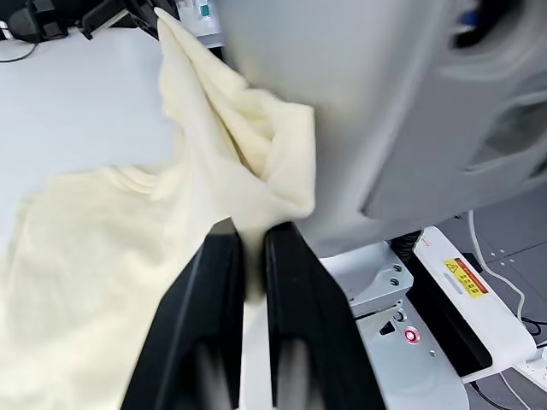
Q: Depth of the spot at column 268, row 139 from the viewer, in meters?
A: Around 0.108 meters
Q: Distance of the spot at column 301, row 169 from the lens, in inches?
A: Around 3.4 inches
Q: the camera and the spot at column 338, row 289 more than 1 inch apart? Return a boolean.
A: True
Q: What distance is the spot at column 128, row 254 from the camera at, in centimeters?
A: Around 22.2 centimeters
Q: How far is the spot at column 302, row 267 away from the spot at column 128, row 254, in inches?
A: Around 8.1 inches
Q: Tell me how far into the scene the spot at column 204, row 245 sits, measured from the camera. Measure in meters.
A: Around 0.068 meters
